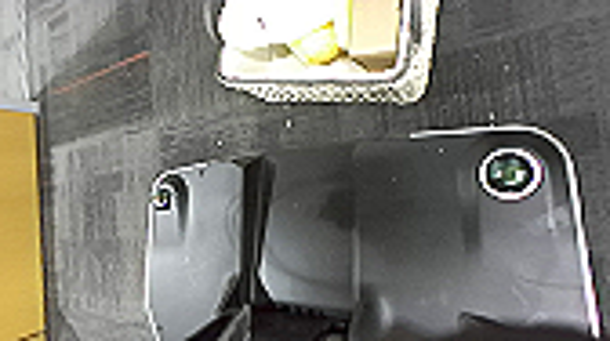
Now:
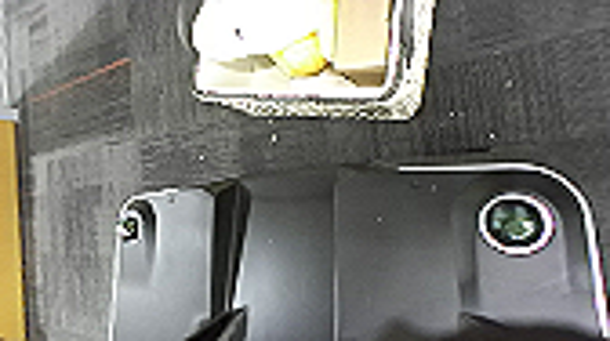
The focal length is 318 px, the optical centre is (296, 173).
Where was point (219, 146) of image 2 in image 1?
[237, 132]
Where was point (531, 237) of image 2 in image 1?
[522, 183]
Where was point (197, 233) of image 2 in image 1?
[227, 201]
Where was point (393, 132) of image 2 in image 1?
[401, 114]
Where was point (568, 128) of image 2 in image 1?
[560, 107]
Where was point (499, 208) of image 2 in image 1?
[496, 161]
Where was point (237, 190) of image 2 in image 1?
[263, 164]
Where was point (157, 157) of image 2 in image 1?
[177, 144]
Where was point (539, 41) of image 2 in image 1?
[533, 29]
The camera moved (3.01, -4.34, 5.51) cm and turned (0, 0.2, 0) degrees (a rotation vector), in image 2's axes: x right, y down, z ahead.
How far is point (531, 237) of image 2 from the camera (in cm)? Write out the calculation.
In image 1: (522, 183)
Lens distortion: small
With the camera's turn undone = (522, 183) rotated by (0, -0.2, 0) degrees = (520, 183)
Shift in y = 183 − 237 = -54 px
Pixels from centre = 183 − 173 = 10 px
Depth = (focal length × move down − pixels from centre × move ahead) ÷ shift = (318 × (-4.34) − 10 × 5.51) ÷ (-54) = (-1380.12 − 55.1) ÷ (-54) = -1435.22 ÷ (-54) = 26.6 cm
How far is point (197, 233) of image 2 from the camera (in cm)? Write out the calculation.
In image 1: (227, 201)
Lens distortion: small
With the camera's turn undone = (227, 201) rotated by (0, -0.2, 0) degrees = (226, 201)
Shift in y = 201 − 233 = -32 px
Pixels from centre = 201 − 173 = 28 px
Depth = (focal length × move down − pixels from centre × move ahead) ÷ shift = (318 × (-4.34) − 28 × 5.51) ÷ (-32) = (-1380.12 − 154.28) ÷ (-32) = -1534.4 ÷ (-32) = 48.0 cm
